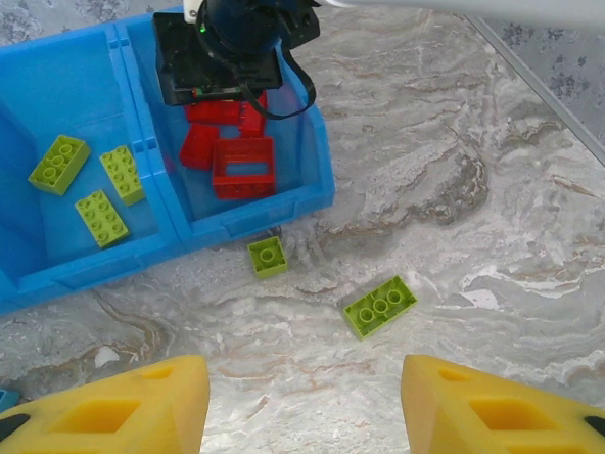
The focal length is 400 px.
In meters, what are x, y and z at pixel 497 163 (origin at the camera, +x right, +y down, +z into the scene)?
(0.229, -0.075, 0.470)

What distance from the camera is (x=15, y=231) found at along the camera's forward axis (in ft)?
1.18

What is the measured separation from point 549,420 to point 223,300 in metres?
0.35

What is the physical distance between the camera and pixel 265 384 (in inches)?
14.03

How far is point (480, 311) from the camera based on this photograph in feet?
1.28

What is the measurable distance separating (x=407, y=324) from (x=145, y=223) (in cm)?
28.6

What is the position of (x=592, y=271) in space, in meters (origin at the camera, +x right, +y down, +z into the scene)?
(0.298, 0.046, 0.410)

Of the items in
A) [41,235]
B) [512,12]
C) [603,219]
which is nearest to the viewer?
[512,12]

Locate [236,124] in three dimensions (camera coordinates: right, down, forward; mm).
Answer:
(-79, -123, 479)

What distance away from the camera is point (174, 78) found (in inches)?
12.39

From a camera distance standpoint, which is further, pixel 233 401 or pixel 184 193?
pixel 184 193

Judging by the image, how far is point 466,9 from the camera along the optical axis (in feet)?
0.44

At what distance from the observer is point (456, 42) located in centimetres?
56.4

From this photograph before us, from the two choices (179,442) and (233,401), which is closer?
(179,442)

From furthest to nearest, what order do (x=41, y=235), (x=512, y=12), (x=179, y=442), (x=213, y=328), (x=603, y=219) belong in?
(x=603, y=219) → (x=41, y=235) → (x=213, y=328) → (x=512, y=12) → (x=179, y=442)

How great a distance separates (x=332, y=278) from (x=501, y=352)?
0.561ft

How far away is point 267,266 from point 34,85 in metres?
0.31

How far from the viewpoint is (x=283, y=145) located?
45.3 centimetres

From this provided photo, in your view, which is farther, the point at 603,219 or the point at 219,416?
the point at 603,219

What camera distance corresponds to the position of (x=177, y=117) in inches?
19.09

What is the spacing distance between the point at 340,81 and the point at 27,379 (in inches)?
18.72

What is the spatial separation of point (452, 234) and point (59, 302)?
0.40 m

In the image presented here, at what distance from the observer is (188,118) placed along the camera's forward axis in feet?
1.55
